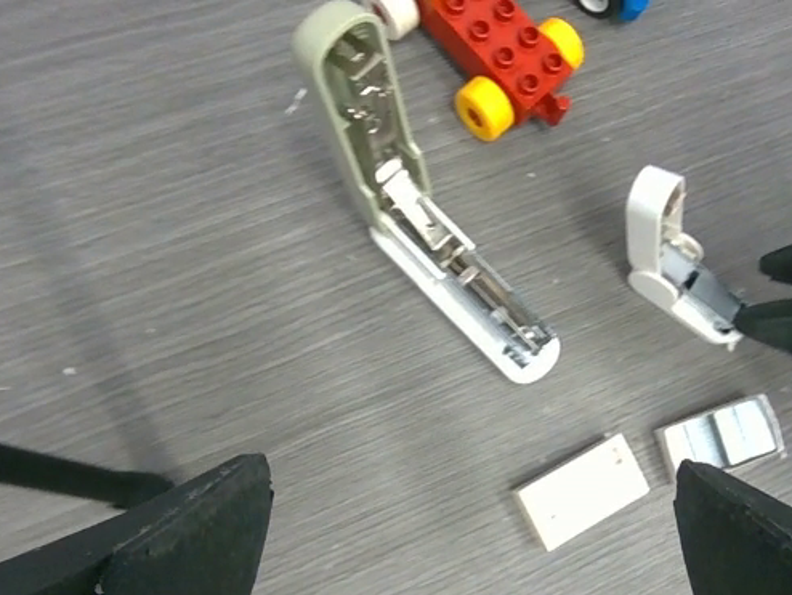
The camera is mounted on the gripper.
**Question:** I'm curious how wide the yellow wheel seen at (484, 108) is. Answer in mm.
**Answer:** Around 26 mm, I'd say.

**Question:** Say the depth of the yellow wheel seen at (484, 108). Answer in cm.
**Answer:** I'd say 30.9 cm.

